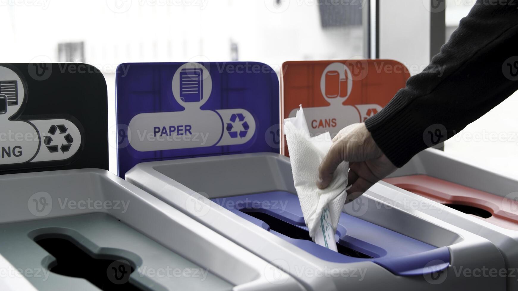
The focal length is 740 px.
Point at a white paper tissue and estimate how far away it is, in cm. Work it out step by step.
Location: (309, 177)
Opposite edges: (300, 106), (333, 249)
Apparent span = sqrt((333 - 300)^2 + (249 - 106)^2) = 147 px
Physical span ≈ 19.2 cm
Distance from the camera = focal length * physical span / apparent span = 740 * 19.2 / 147 = 96.7 cm
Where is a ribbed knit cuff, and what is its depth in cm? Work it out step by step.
Location: (399, 130)
Opposite edges: (394, 96), (406, 163)
Apparent span = sqrt((406 - 394)^2 + (163 - 96)^2) = 68 px
Physical span ≈ 8.5 cm
Distance from the camera = focal length * physical span / apparent span = 740 * 8.5 / 68 = 92.5 cm
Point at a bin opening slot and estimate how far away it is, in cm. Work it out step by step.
Location: (297, 232)
Opposite edges: (240, 209), (373, 258)
Apparent span = sqrt((373 - 240)^2 + (258 - 209)^2) = 142 px
Physical span ≈ 20.2 cm
Distance from the camera = focal length * physical span / apparent span = 740 * 20.2 / 142 = 105.3 cm
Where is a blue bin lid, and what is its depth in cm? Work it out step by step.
Location: (347, 235)
Opposite edges: (212, 199), (446, 265)
Apparent span = sqrt((446 - 212)^2 + (265 - 199)^2) = 243 px
Physical span ≈ 32.1 cm
Distance from the camera = focal length * physical span / apparent span = 740 * 32.1 / 243 = 97.8 cm
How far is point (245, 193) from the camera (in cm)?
118.4
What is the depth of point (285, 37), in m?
1.592
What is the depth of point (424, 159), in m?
1.342
